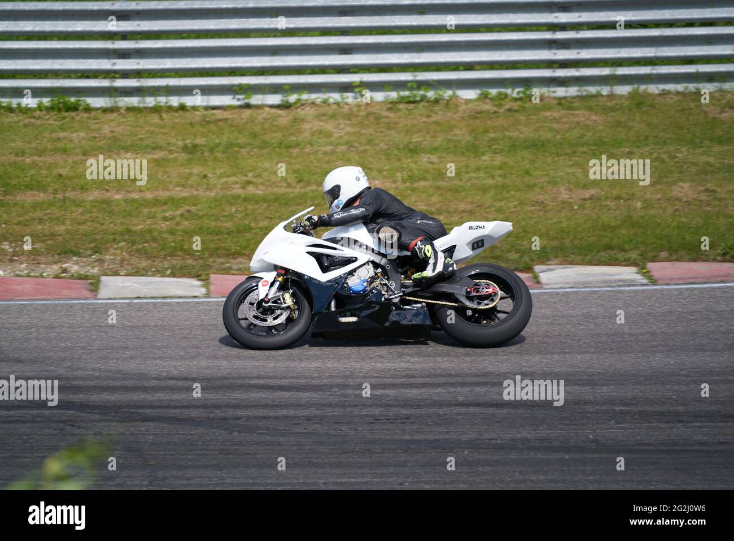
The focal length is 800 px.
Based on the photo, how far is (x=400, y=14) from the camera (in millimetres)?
12062

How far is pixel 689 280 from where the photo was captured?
8133mm

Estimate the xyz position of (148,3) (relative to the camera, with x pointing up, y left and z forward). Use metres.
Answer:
(3.96, 3.25, 11.95)

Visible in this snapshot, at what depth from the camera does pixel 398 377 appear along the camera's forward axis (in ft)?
19.0

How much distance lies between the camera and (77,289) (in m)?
8.38

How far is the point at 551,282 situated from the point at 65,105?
26.4ft

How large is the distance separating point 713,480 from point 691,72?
9604mm

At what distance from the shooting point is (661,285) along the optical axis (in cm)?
802

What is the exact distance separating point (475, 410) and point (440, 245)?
168cm

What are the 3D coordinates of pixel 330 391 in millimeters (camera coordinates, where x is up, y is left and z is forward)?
(-831, 250, 5523)

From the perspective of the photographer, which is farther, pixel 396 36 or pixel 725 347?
pixel 396 36

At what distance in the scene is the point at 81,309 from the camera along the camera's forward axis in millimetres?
7703

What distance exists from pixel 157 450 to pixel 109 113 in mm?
8726

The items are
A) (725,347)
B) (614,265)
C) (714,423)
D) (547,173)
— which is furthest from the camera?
(547,173)

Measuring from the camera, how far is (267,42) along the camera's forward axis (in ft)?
39.0

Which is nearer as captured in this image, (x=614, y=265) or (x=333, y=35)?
(x=614, y=265)

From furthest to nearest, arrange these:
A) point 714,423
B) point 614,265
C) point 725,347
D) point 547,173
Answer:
point 547,173 > point 614,265 > point 725,347 > point 714,423

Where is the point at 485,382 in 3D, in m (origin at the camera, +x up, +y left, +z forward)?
(-0.78, -0.83, 5.63)

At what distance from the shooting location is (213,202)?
1023cm

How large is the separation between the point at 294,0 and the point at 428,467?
366 inches

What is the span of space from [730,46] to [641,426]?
9.26m

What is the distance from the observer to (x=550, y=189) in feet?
33.9

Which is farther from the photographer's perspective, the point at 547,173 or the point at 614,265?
the point at 547,173
